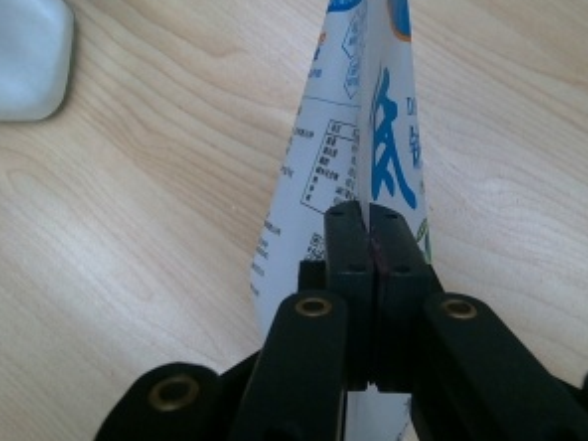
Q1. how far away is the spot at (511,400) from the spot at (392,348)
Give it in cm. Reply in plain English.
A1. That's roughly 2.9 centimeters.

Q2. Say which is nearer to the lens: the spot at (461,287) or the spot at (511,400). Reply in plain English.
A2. The spot at (511,400) is nearer the lens.

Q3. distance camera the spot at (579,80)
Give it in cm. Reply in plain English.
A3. Estimated at 21.9 centimeters.

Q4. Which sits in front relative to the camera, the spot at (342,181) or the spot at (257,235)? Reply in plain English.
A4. The spot at (342,181) is nearer.

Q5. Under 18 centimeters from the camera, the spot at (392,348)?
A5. yes

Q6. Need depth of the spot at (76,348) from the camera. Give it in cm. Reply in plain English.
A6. Depth: 22.2 centimeters.

